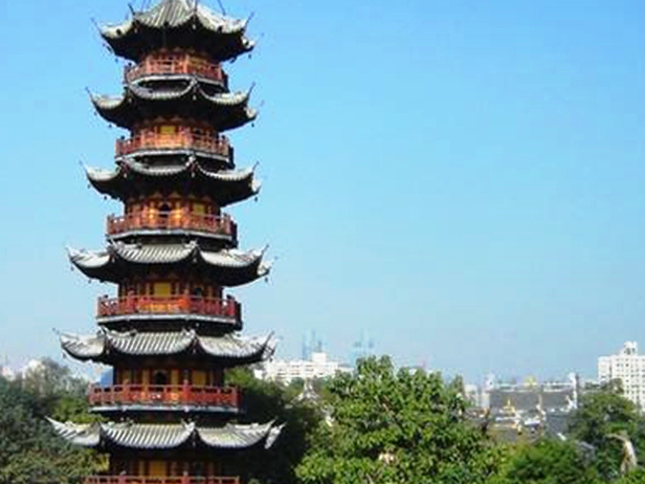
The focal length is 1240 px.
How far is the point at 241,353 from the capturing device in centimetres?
3999

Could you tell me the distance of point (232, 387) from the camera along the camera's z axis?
41.4 meters

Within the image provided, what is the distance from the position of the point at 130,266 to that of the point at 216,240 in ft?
9.99

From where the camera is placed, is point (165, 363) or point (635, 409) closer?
point (165, 363)

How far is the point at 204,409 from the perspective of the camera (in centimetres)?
3920

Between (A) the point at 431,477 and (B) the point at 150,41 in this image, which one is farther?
(B) the point at 150,41

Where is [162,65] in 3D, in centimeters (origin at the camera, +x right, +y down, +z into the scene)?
(-545, -602, 4218)

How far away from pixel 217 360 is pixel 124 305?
360 cm

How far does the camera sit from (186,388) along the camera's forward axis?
39202 mm

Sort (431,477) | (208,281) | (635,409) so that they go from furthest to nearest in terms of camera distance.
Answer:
(635,409)
(208,281)
(431,477)

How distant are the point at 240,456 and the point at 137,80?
43.1 ft

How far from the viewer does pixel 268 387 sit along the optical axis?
62.6 metres

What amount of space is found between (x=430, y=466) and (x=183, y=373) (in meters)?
9.37

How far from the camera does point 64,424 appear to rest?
135ft

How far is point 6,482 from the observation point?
3516 centimetres

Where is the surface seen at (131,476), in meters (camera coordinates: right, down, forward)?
(-6.05, 7.42, 38.91)

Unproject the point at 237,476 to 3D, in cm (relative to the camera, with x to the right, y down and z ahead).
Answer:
(-278, 763, 4027)

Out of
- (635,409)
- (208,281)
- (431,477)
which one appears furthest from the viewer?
(635,409)

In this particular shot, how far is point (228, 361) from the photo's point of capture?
4021 centimetres

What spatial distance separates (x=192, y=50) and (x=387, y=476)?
54.3 feet

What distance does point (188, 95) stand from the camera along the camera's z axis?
41543 mm

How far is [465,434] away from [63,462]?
11.9 m

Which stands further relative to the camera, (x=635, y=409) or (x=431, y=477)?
(x=635, y=409)
